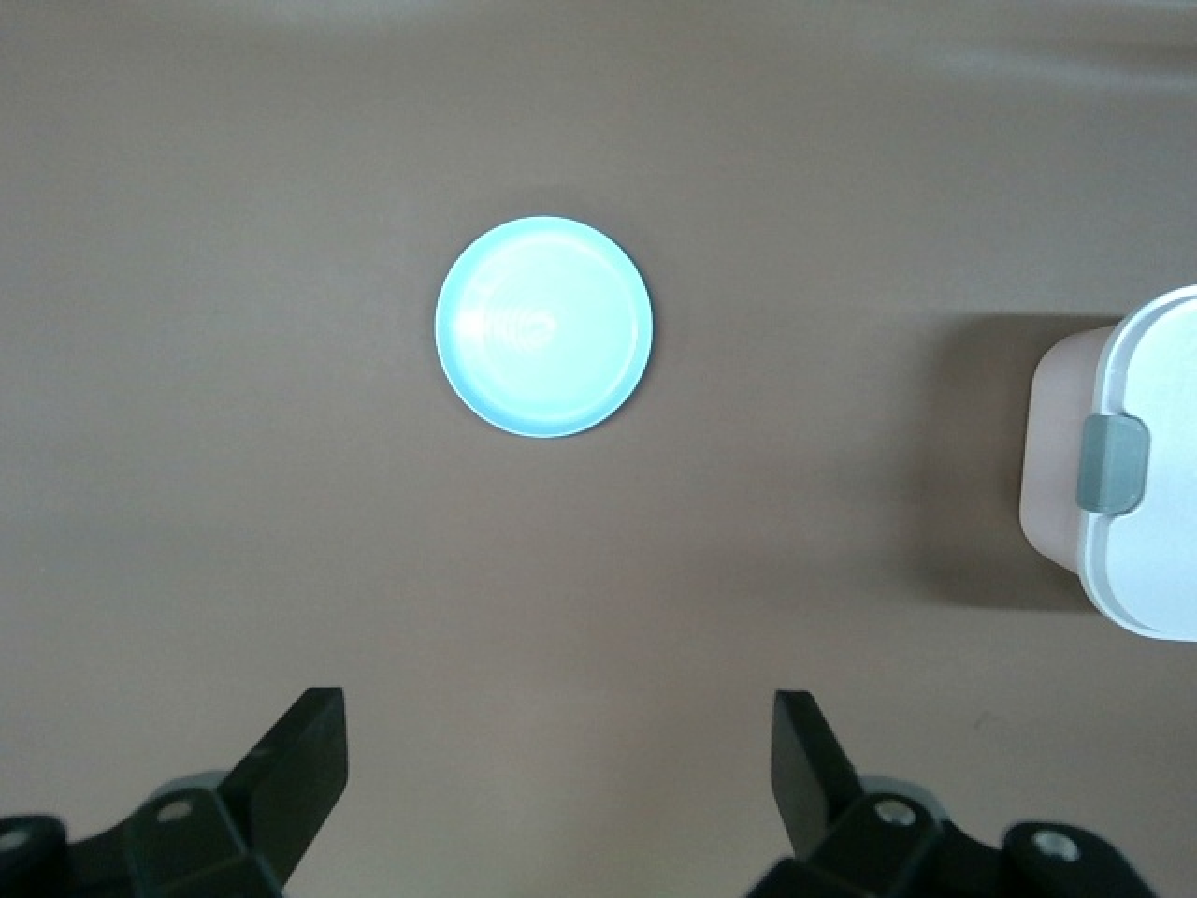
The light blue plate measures 188 millimeters across.
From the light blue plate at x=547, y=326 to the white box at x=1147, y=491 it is 456 millimeters.
